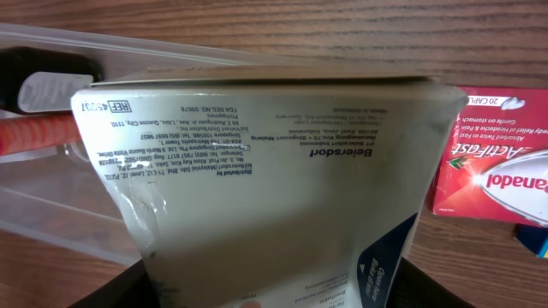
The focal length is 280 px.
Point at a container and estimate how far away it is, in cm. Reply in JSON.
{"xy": [60, 210], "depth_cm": 31.2}
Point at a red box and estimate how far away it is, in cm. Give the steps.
Pixel: (491, 180)
Edges: (490, 218), (494, 88)
Apparent size = √((494 − 490)² + (218 − 88)²) = 130 px
Physical size ≈ 8.6 cm
Distance from the camera = focal length × physical size ÷ apparent size = 280 × 8.6 ÷ 130 = 18.5 cm
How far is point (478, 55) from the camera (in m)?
0.19
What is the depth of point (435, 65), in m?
0.20
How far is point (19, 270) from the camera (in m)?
0.35
